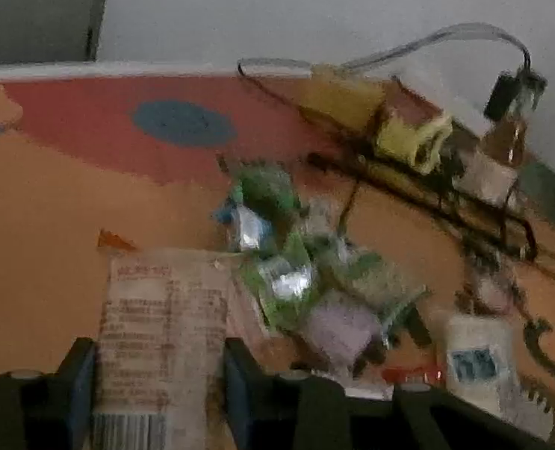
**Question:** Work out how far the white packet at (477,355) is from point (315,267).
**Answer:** The segment joining the white packet at (477,355) and point (315,267) has a length of 4.4 in.

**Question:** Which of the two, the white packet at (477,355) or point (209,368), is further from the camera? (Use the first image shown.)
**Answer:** For the white packet at (477,355) versus point (209,368), the deeper object is the white packet at (477,355).

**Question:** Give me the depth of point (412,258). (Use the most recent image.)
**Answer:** The estimated depth of point (412,258) from the camera is 16.6 in.

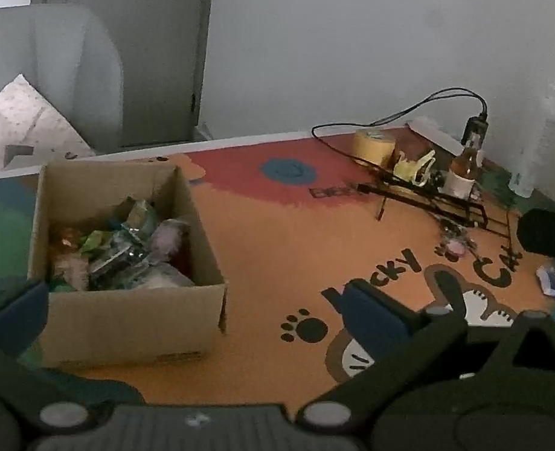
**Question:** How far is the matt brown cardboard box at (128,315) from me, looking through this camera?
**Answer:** The matt brown cardboard box at (128,315) is at a depth of 13.0 in.

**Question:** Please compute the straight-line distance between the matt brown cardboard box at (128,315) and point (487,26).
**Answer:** The straight-line distance between the matt brown cardboard box at (128,315) and point (487,26) is 40.8 in.

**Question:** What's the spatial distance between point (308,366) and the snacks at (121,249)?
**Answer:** Taking depth into account, point (308,366) and the snacks at (121,249) are 8.4 in apart.

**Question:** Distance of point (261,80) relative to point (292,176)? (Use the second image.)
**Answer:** From point (292,176) to point (261,80) it is 47.2 in.

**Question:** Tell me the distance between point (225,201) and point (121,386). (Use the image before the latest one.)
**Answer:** distance from point (225,201) to point (121,386) is roughly 11.1 in

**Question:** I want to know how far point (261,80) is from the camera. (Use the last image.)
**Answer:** Point (261,80) appears at a camera distance of 71.4 in.

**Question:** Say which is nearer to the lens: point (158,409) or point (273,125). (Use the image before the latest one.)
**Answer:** Comparing point (158,409) with point (273,125), the nearer to the camera is point (158,409).

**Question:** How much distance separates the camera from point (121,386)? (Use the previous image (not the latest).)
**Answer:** Point (121,386) sits 5.0 in from the camera.

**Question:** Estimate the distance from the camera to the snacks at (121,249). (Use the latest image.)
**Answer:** The depth of the snacks at (121,249) is 16.0 in.

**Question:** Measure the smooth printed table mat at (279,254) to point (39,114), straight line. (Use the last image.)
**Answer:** The distance separating the smooth printed table mat at (279,254) and point (39,114) is roughly 32.6 in.

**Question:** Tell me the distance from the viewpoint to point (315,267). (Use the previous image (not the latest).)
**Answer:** From the lens, point (315,267) is about 12.4 in away.

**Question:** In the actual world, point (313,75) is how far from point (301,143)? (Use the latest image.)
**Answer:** The actual distance between point (313,75) and point (301,143) is close to 30.9 in.

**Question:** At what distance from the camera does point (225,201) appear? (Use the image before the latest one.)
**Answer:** The distance from the camera to point (225,201) is 15.9 in.

